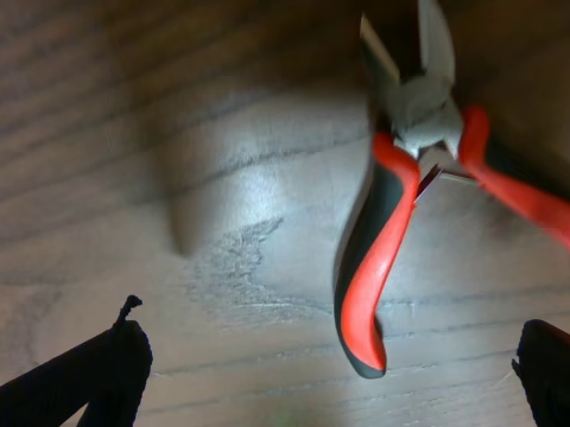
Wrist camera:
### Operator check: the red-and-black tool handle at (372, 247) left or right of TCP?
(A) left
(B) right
B

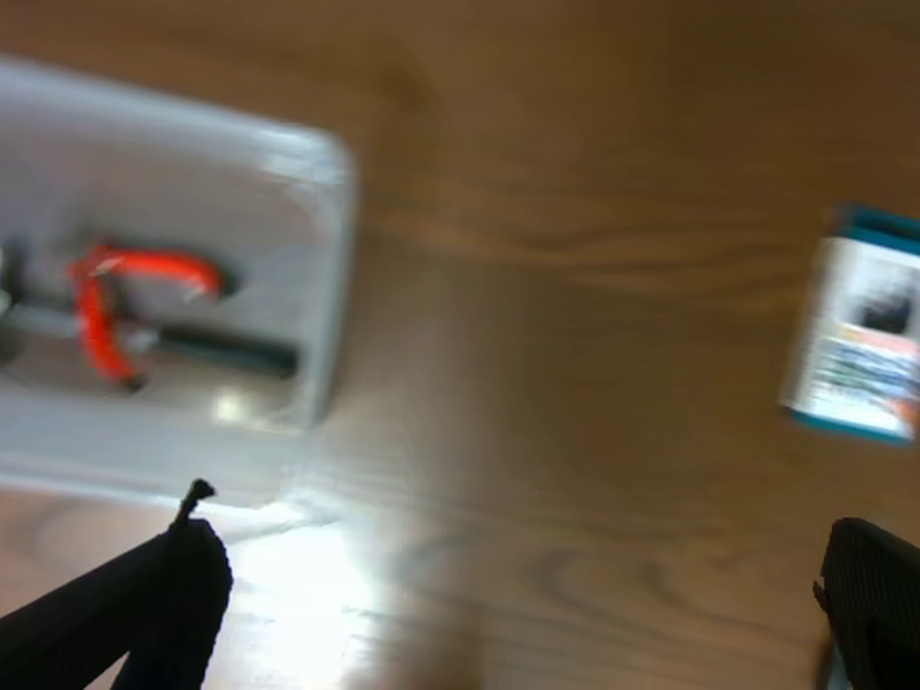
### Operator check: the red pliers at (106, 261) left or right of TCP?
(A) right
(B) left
B

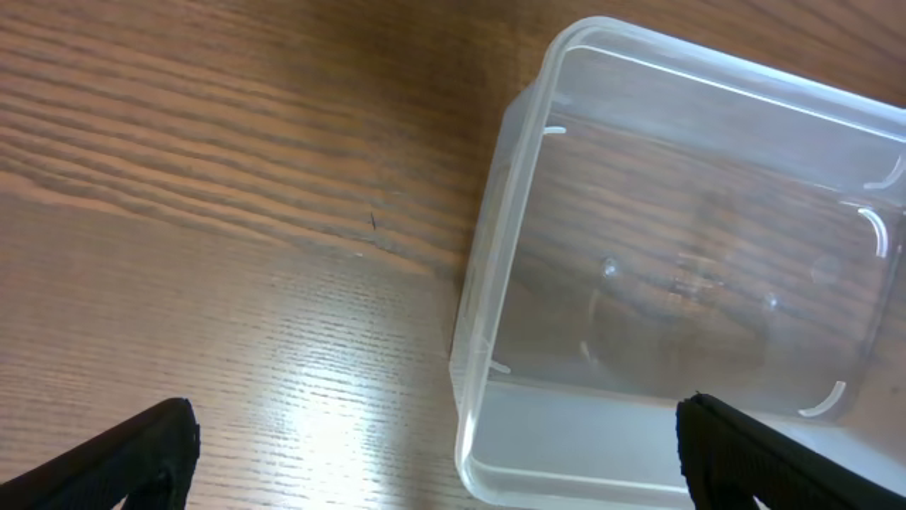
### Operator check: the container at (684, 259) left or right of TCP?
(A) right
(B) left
A

